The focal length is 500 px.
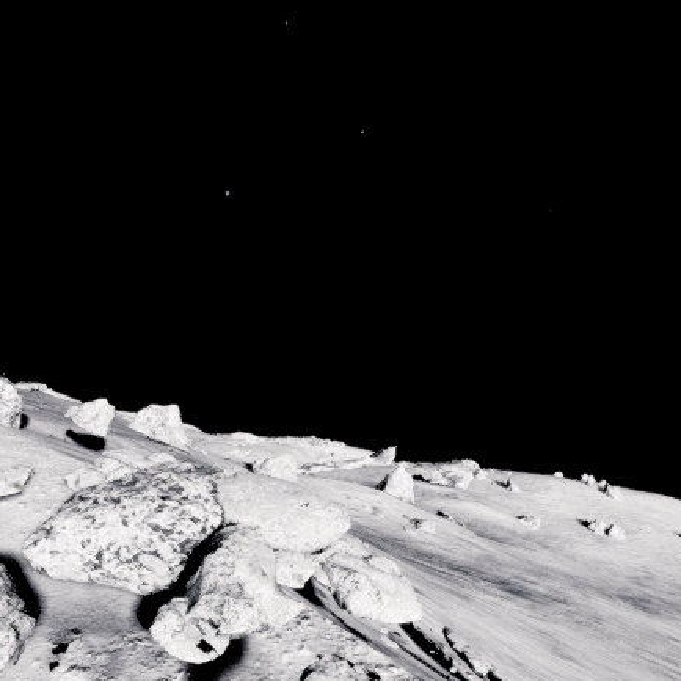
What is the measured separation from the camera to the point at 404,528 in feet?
120

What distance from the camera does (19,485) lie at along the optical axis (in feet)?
15.7

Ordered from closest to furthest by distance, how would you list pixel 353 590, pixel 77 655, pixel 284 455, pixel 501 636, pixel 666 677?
pixel 77 655 → pixel 353 590 → pixel 501 636 → pixel 666 677 → pixel 284 455

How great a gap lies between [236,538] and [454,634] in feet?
13.6

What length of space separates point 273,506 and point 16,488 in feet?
8.34

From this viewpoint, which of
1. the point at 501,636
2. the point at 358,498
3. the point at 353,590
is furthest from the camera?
the point at 358,498

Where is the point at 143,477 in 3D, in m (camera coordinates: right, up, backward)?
(-2.09, -1.47, -5.07)

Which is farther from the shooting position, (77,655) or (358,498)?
(358,498)

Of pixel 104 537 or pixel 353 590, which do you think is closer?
pixel 104 537

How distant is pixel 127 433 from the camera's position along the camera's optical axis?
40.2 ft

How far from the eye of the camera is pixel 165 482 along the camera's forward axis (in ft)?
16.3

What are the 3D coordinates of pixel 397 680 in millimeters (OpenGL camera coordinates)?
(421, -2631, -3851)

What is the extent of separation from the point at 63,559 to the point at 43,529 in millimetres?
347

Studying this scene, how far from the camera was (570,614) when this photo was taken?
91.7ft

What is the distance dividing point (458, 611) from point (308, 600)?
37.5ft

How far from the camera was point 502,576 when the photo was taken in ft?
109

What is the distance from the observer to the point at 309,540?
494cm

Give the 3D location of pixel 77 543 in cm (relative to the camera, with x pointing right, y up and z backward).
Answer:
(-216, -168, -389)

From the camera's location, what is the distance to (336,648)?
3988mm

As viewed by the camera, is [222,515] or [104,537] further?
[222,515]

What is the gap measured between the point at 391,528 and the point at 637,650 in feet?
50.0

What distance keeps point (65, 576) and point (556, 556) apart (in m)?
84.3

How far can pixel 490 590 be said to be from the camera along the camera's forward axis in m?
25.2
